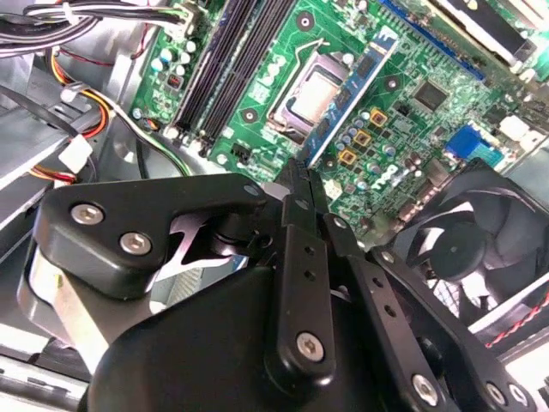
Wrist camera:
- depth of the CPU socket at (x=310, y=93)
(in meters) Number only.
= 0.243
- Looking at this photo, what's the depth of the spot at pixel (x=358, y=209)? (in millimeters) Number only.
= 302
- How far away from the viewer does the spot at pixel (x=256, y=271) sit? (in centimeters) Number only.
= 8.8
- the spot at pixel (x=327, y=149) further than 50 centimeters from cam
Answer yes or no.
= No.
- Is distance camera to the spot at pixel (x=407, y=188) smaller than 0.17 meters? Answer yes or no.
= No.
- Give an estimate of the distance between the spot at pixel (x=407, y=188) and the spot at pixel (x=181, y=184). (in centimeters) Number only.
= 23.6
